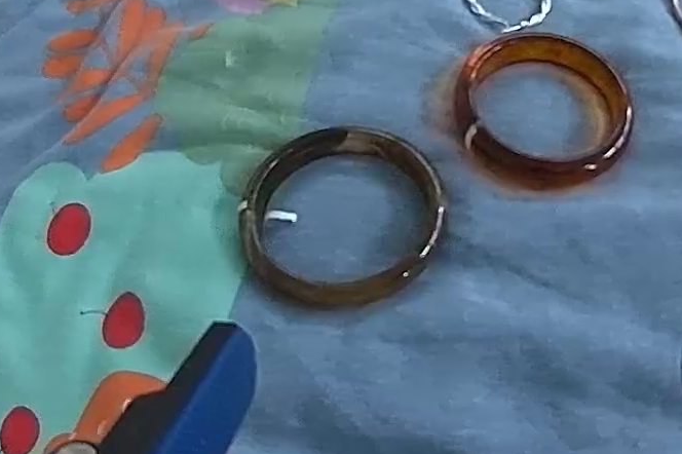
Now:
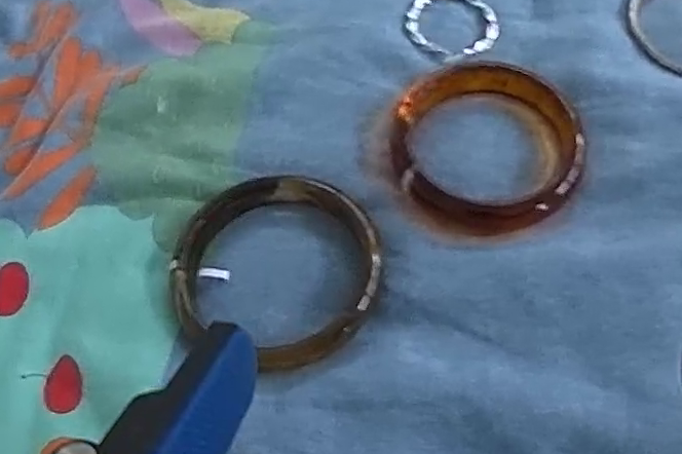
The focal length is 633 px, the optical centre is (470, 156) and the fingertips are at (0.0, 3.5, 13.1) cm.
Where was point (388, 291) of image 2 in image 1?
[451, 236]
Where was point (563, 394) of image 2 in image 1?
[616, 334]
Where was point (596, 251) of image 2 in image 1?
[646, 207]
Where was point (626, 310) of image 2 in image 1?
[673, 261]
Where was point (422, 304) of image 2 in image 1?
[484, 249]
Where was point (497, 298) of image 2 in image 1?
[556, 246]
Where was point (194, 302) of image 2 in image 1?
[263, 241]
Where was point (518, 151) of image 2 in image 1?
[571, 115]
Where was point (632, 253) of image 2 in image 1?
[678, 210]
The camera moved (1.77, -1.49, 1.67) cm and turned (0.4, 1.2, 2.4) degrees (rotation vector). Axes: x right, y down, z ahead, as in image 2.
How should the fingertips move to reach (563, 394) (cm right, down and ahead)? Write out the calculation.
In image 1: (616, 334)
Lens distortion: too large to triangulate
Estimated depth ≈ 18.6 cm
Right of the camera ≈ 2.9 cm
Down from the camera ≈ 7.4 cm
From the fingertips = (right, down, depth) - fingertips = (2.9, 7.4, 18.6) - (0.0, 3.5, 13.1) = (2.9, 3.9, 5.5) cm
Between the fingers? no
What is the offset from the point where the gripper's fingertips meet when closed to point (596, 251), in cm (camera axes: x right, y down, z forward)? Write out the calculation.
In image 1: (646, 207)
Lens distortion: small
Without the rotation = (646, 207) rotated by (-0.4, -1.2, -2.4) degrees = (634, 204)
Parallax in y = 204 - 251 = -47 px
Pixels from centre = 204 - 156 = 48 px
Depth = (focal length * move down - pixels from centre * move ahead) / parallax = (633 * (-1.49) - 48 * 1.67) / (-47) = (-943.17 - 80.16) / (-47) = -1023.33 / (-47) = 21.8 cm
Right of the camera = (x - centre x) * depth / focal length = (596 - 470) * 21.8 / 633 = 4.3 cm
Down from the camera = (y - centre y) * depth / focal length = (251 - 156) * 21.8 / 633 = 3.3 cm
From the fingertips = (right, down, depth) - fingertips = (4.3, 3.3, 21.8) - (0.0, 3.5, 13.1) = (4.3, -0.2, 8.7) cm
Between the fingers? no
